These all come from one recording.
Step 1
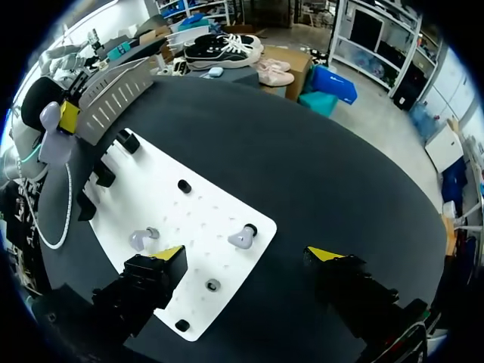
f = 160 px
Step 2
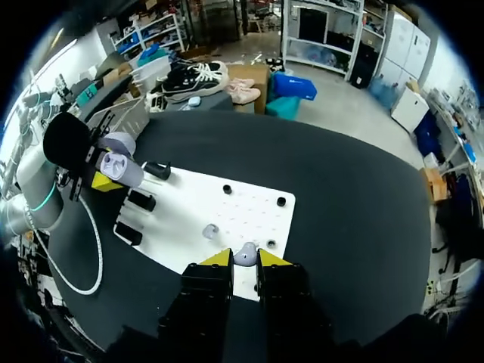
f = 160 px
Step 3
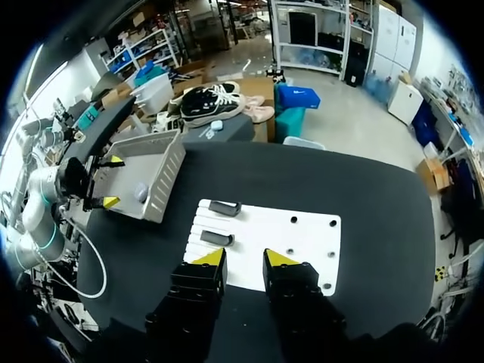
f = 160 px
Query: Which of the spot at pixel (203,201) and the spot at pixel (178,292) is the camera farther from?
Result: the spot at pixel (203,201)
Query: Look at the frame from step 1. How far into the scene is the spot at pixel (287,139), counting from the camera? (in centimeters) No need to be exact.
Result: 19cm
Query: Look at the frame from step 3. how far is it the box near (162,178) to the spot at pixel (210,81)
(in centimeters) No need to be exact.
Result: 241cm
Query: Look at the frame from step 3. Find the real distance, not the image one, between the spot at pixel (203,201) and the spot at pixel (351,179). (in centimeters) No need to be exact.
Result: 35cm
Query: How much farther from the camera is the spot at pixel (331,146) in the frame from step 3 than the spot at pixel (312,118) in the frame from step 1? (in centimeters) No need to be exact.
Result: 112cm
